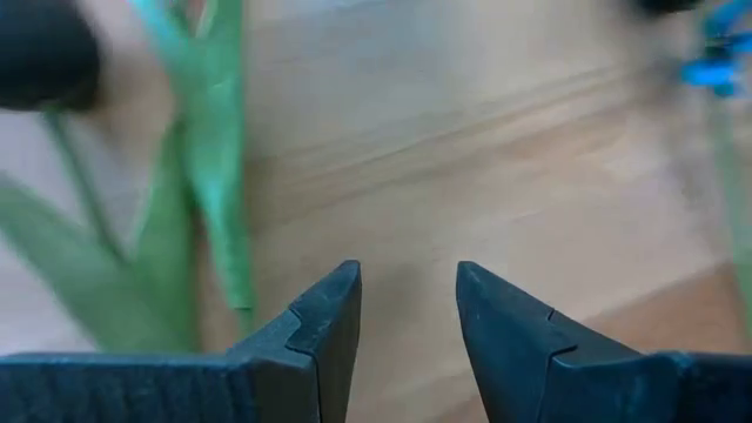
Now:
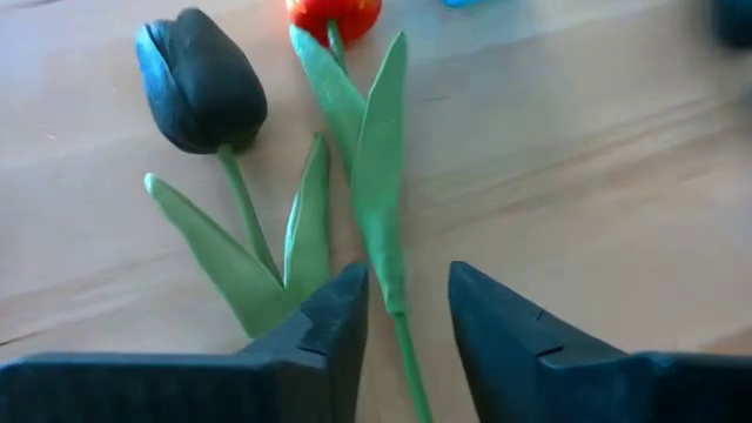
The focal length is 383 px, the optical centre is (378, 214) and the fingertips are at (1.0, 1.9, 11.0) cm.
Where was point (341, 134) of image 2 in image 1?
[187, 92]
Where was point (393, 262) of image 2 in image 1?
[236, 251]
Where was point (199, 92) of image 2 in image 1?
out of view
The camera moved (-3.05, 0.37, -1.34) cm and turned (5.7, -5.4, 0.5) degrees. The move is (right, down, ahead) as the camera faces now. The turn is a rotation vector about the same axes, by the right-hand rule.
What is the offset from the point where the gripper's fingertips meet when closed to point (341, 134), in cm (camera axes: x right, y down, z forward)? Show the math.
In image 1: (187, 92)
Lens distortion: small
With the camera's turn undone = (187, 92) rotated by (-5.7, 5.4, -0.5) degrees = (233, 138)
Shift in x = 233 - 341 = -108 px
Pixels from centre = 233 - 378 = -145 px
Depth = (focal length * move right - pixels from centre * move ahead) / shift = (383 * (-3.05) - (-145) * (-1.34)) / (-108) = (-1168.15 - 194.3) / (-108) = -1362.45 / (-108) = 12.6 cm
Right of the camera = (x - centre x) * depth / focal length = (341 - 378) * 12.6 / 383 = -1.2 cm
Down from the camera = (y - centre y) * depth / focal length = (134 - 214) * 12.6 / 383 = -2.6 cm
Offset = (right, down, depth) - fingertips = (-1.2, -2.6, 12.6) - (1.0, 1.9, 11.0) = (-2.2, -4.5, 1.6) cm
Would closing now pinch that exact spot? no
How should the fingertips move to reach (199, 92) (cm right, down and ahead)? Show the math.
In image 1: out of view, so can't triangulate
Depth: about 11.4 cm
Right of the camera = (x - centre x) * depth / focal length = (199 - 378) * 11.4 / 383 = -5.3 cm
Down from the camera = (y - centre y) * depth / focal length = (92 - 214) * 11.4 / 383 = -3.6 cm
Offset = (right, down, depth) - fingertips = (-5.3, -3.6, 11.4) - (1.0, 1.9, 11.0) = (-6.3, -5.5, 0.4) cm
Would closing now pinch that exact spot? no
